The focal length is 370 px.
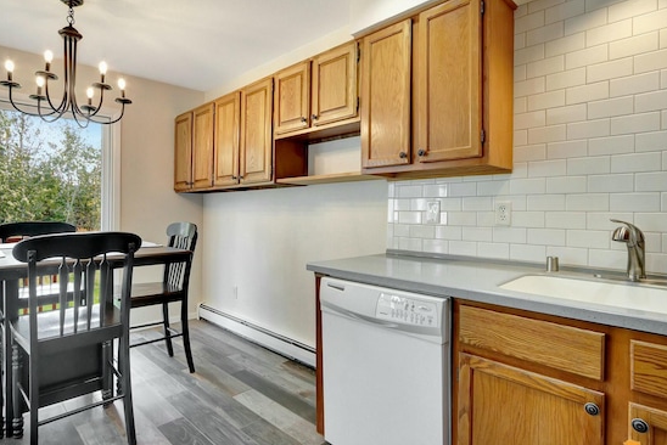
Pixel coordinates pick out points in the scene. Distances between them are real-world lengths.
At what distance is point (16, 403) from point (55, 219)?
5.85ft

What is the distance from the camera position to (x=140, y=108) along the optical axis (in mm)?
3546

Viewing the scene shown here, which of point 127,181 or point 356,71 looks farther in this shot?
point 127,181

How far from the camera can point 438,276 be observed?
152 centimetres

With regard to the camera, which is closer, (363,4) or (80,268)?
(80,268)

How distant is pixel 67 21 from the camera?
242cm

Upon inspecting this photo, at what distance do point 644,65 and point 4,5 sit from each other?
344cm

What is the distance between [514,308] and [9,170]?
12.2 ft

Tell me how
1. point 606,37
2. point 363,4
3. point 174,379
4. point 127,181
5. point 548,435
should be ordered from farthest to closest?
1. point 127,181
2. point 174,379
3. point 363,4
4. point 606,37
5. point 548,435

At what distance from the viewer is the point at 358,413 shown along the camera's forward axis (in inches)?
63.9

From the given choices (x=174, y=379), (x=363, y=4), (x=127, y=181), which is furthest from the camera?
(x=127, y=181)

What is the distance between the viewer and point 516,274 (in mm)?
1585

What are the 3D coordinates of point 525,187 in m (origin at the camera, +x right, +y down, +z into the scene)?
(0.91, -0.17, 1.80)

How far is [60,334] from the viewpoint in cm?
164

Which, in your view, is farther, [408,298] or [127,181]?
[127,181]

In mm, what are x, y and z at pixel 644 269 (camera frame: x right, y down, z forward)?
(1187, 178, 1464)

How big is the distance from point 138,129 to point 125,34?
3.60 ft

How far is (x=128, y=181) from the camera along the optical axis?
3486mm

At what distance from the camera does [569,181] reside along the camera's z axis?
1.67 m

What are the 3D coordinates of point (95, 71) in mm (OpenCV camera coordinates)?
(-2185, -1391, 3294)

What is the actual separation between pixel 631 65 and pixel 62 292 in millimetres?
2585

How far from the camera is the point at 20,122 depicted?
9.81 feet

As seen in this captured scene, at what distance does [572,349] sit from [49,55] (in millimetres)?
2668
